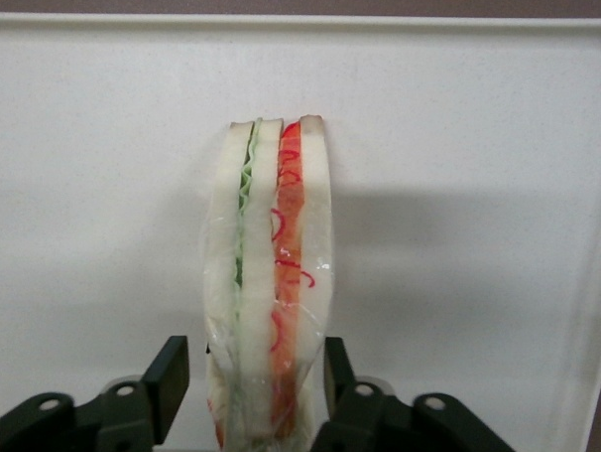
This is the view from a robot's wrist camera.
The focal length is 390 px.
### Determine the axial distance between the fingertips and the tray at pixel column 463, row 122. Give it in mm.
Something like 45 millimetres.

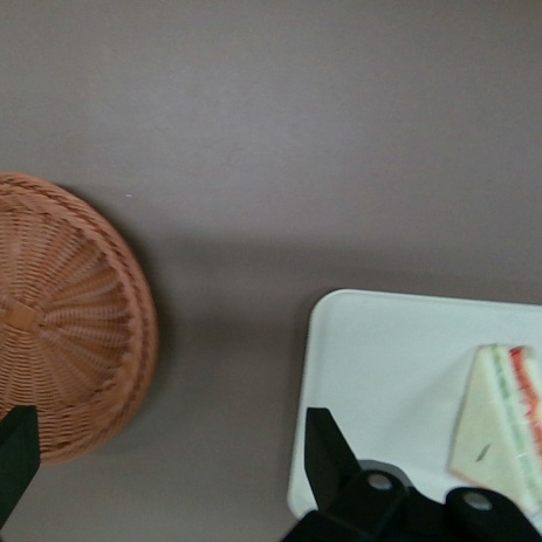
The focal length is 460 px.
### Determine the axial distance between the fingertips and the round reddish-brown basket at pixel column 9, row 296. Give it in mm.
Something like 306 millimetres.

